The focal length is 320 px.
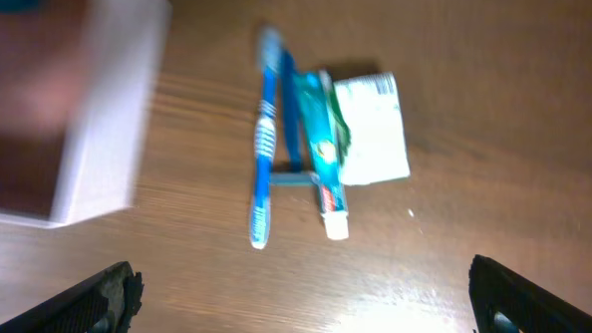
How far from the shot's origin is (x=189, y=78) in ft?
0.94

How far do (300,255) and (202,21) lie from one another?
229mm

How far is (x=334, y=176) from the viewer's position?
27.6cm

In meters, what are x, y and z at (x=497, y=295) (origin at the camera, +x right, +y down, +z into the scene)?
(0.051, 0.032, 0.082)

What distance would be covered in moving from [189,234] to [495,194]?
284mm

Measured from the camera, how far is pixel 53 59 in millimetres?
280

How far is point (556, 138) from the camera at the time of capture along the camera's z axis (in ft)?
1.00

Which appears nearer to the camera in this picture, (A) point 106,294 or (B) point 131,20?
(A) point 106,294

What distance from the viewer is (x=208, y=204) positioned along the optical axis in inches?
11.41

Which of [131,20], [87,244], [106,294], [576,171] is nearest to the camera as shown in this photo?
[106,294]

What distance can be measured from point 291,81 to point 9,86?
25.0 centimetres

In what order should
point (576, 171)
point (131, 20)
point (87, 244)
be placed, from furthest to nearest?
point (576, 171) → point (87, 244) → point (131, 20)

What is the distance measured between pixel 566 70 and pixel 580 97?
0.094 feet

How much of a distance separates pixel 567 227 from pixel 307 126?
0.26 m

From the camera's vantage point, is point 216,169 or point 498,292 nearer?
point 498,292

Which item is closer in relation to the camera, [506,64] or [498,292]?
[498,292]

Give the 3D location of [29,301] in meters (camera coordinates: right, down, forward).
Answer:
(-0.240, 0.122, 0.286)

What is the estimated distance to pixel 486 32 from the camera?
0.30 meters

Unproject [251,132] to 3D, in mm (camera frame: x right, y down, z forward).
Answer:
(-40, -31, 291)

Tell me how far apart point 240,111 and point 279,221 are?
10.6 cm

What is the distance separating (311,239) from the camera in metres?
0.30

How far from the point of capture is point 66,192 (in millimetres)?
199

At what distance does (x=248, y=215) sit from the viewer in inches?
11.50
